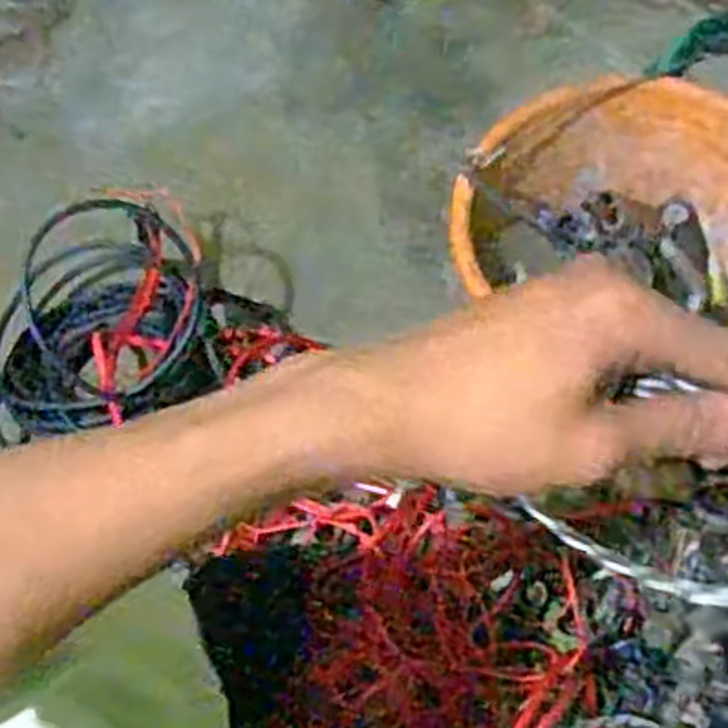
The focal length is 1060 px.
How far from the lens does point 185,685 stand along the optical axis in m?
0.577

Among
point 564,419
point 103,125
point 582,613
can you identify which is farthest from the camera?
point 103,125

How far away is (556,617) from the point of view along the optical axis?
29.84 inches

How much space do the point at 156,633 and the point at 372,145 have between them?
67.4 centimetres

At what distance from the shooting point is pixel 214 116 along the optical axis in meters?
1.117

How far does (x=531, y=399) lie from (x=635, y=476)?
52.7 centimetres

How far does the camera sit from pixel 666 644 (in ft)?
2.435

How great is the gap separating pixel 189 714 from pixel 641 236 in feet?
1.617

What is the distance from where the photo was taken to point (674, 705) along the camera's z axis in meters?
0.719

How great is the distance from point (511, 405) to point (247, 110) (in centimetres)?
86.4

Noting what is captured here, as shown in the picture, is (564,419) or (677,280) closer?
(564,419)

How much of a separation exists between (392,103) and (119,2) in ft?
0.992

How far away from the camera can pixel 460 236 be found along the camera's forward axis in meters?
0.764

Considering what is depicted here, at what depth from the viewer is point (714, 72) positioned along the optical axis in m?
1.100

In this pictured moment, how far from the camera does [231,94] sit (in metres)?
1.124

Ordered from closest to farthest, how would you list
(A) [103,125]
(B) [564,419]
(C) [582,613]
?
1. (B) [564,419]
2. (C) [582,613]
3. (A) [103,125]

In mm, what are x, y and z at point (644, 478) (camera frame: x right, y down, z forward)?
(208, 88, 813)

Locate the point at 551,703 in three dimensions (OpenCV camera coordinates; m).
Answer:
(0.130, 0.236, 0.728)

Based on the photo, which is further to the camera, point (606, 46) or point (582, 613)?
point (606, 46)

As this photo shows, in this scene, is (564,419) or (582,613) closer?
(564,419)

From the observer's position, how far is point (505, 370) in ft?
1.031

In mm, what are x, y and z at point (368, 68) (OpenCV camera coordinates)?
(1, -295, 1141)

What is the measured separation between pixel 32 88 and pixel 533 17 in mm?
507
